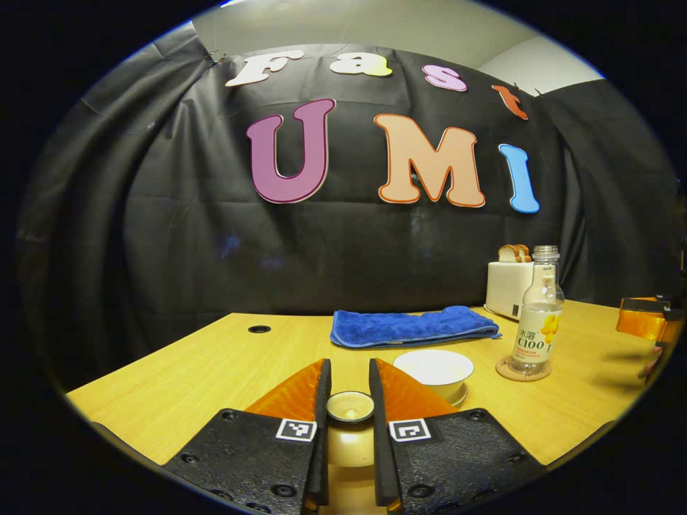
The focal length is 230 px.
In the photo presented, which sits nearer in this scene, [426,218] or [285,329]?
[285,329]

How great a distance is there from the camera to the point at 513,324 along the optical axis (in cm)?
40.6

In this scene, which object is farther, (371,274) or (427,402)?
(371,274)

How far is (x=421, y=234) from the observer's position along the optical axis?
0.566 meters

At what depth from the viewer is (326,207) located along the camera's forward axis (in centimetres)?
55.7

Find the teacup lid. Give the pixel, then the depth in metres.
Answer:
(349,408), 0.089 metres

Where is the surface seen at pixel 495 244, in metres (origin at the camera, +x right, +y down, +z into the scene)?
(0.450, -0.045, 0.572)

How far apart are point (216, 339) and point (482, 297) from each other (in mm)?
708

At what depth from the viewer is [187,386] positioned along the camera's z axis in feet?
0.618

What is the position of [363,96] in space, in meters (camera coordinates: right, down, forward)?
(0.055, -0.555, 0.532)

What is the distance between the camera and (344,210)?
557 millimetres

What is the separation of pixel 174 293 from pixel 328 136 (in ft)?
2.091

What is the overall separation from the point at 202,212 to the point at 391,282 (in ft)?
1.876

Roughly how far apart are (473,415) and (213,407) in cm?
24.2

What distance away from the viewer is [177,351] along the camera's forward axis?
0.280m

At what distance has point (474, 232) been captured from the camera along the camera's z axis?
1.862 ft

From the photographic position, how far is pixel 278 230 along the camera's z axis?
0.579 meters

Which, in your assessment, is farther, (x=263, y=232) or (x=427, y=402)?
(x=263, y=232)
